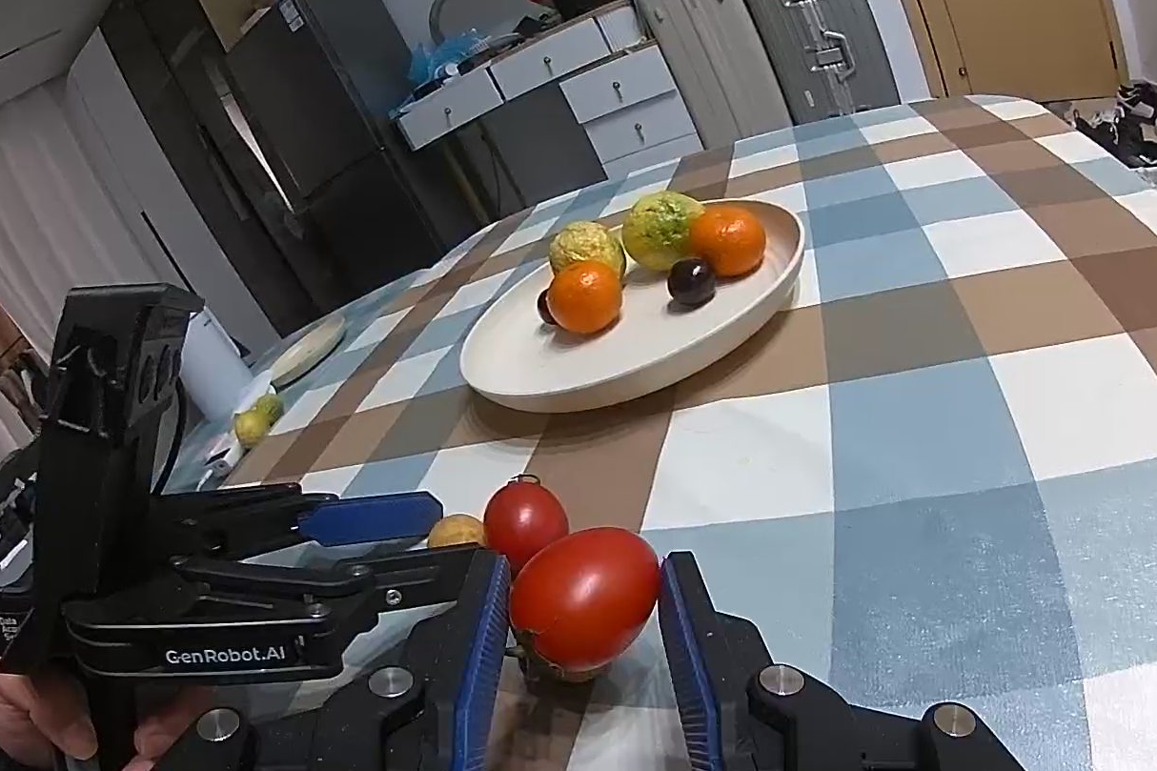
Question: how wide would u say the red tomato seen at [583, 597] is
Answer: About 2.7 cm.

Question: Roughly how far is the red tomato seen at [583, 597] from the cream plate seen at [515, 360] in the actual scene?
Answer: About 23.8 cm.

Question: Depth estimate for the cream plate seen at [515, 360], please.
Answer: About 33.8 cm.

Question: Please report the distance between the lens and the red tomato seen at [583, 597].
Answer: About 11.5 cm.

